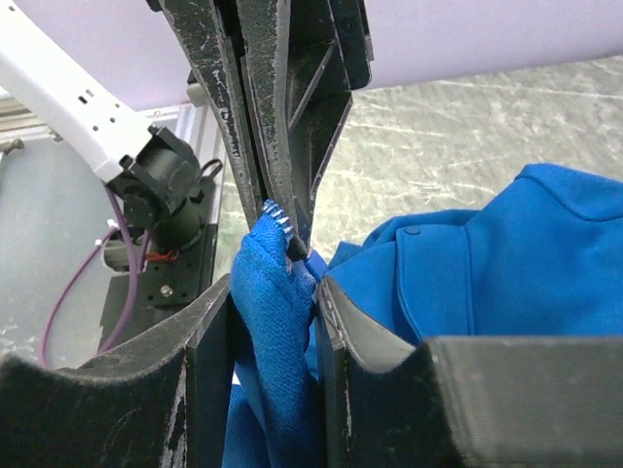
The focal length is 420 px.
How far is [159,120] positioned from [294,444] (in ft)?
2.256

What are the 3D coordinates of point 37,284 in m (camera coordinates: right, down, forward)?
(-0.345, 0.063, 0.514)

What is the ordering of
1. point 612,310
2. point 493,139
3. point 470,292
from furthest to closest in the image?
point 493,139
point 470,292
point 612,310

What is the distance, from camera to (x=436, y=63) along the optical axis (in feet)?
2.226

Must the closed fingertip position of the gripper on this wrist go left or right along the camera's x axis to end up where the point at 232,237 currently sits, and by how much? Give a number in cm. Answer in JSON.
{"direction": "left", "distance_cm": 8.9}

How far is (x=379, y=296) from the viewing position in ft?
1.241

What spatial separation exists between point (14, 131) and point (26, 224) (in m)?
0.268

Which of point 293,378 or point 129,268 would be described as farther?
point 129,268

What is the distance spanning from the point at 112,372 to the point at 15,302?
21.89 inches

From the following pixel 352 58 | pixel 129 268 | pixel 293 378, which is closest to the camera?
pixel 293 378

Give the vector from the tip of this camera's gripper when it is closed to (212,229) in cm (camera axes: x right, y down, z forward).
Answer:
(-11.4, -2.4, 38.2)

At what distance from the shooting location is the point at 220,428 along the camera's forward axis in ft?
0.337

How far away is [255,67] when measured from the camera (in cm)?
11.6

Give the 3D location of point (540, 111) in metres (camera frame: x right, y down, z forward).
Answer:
(0.324, -0.173, 0.606)

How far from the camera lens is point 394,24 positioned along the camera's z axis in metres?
0.624

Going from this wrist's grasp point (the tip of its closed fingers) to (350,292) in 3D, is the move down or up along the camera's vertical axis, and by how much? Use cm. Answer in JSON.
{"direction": "down", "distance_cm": 3.5}

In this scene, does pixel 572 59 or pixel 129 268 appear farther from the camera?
pixel 572 59

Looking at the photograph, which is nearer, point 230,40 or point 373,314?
point 230,40

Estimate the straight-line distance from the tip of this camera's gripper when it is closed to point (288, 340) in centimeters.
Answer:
4.5

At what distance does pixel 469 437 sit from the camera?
0.030 meters

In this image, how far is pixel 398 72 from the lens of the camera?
684 mm

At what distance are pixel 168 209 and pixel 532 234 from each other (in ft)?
1.138

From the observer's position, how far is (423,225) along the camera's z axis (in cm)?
43.5

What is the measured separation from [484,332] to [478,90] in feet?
1.426

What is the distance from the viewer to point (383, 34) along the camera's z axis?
634mm

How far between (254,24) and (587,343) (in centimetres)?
11.0

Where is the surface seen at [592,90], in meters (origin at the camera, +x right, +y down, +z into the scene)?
(0.406, -0.208, 0.622)
